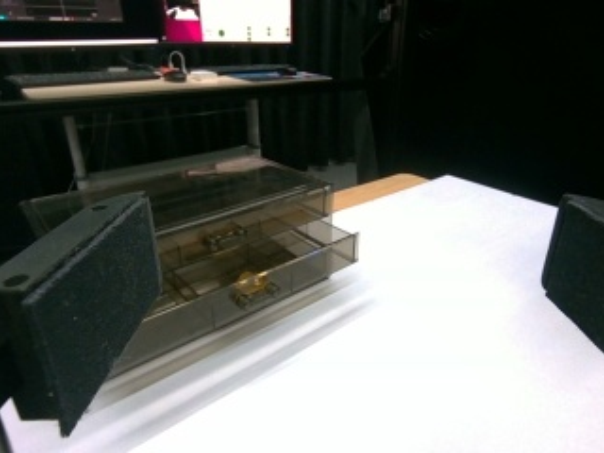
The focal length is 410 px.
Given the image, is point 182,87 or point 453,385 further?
point 182,87

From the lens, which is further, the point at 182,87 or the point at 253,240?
the point at 182,87

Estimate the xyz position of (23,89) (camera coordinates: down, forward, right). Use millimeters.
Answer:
(-386, 1185, -783)

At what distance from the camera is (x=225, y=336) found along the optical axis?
1.155 ft

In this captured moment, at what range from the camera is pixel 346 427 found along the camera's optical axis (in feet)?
0.87

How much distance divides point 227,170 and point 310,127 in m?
2.37

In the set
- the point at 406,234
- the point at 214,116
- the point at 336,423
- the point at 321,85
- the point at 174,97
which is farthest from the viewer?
the point at 214,116

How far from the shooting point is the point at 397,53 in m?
1.47

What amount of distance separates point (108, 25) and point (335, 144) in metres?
1.69

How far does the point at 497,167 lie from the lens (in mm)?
1278

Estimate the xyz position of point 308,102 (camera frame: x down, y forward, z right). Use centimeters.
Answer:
(-79.6, 264.2, 4.5)

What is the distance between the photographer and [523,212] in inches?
23.36

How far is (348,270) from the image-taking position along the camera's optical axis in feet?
1.47

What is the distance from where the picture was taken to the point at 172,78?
4.684ft

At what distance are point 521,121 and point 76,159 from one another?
59.63 inches

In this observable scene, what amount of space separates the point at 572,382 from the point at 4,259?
2.06 metres

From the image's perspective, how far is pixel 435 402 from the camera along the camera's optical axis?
282 millimetres

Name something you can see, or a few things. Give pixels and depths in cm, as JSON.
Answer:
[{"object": "small gold-coloured handle", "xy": [251, 285], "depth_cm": 30.9}, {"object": "keyboard", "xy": [76, 78], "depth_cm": 130.8}]
